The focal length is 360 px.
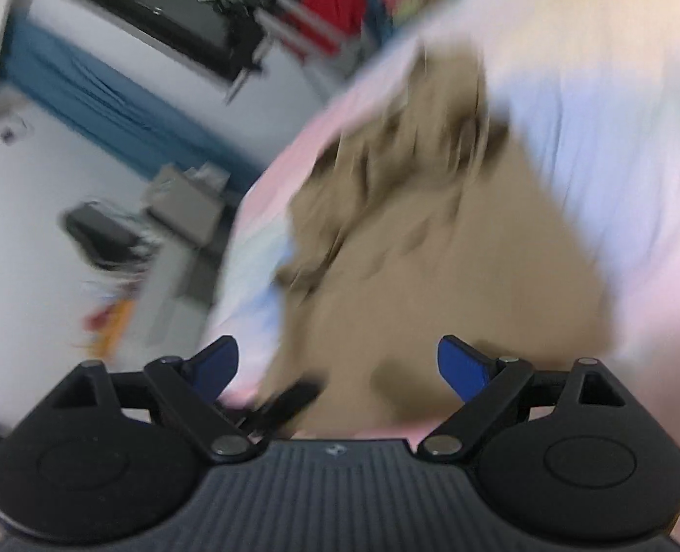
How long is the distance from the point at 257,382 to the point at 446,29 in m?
0.538

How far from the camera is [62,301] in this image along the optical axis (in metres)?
1.260

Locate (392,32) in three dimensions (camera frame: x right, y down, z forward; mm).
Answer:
(203, -927, 1146)

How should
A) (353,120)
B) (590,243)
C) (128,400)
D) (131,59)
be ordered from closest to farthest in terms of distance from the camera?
(128,400), (590,243), (353,120), (131,59)

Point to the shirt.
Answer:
[430,265]

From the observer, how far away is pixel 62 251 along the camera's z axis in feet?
4.430

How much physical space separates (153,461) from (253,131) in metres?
1.981

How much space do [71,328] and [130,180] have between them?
991 mm

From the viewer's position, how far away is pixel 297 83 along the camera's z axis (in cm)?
157.6

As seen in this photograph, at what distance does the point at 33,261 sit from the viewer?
3.998 feet

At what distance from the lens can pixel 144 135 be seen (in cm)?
168.0

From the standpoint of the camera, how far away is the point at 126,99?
1542 millimetres

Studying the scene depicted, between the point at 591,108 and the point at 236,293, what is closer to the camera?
the point at 591,108

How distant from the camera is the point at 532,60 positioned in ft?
0.861

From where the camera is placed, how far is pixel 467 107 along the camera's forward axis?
11.00 inches

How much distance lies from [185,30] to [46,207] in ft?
3.836

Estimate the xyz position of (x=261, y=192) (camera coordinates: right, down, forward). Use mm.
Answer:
(-159, -167, 707)

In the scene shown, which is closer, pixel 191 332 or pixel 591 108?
pixel 591 108
